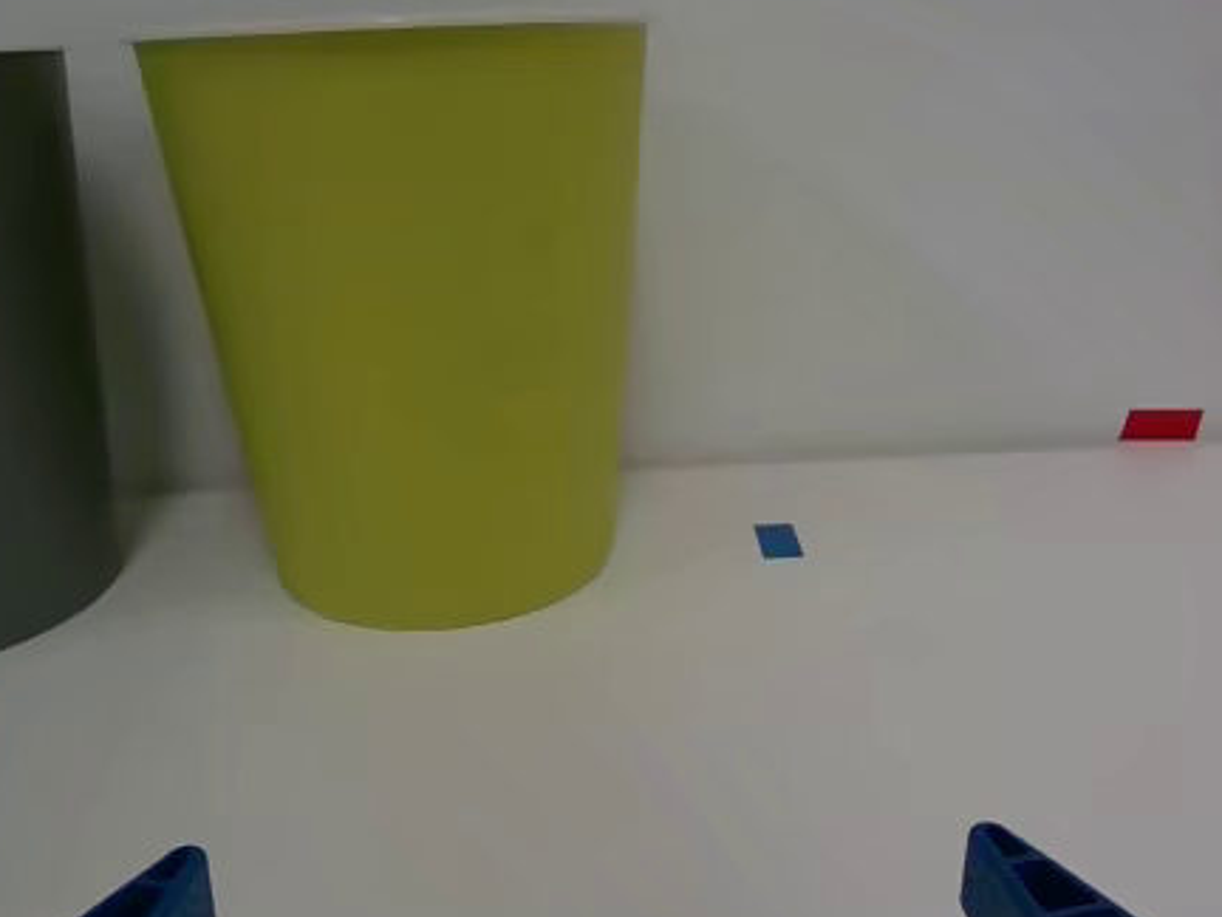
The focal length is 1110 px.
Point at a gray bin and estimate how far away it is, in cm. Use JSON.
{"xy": [12, 459], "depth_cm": 43.6}
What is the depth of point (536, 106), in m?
0.377
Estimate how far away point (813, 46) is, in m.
0.536
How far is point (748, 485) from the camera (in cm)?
59.9
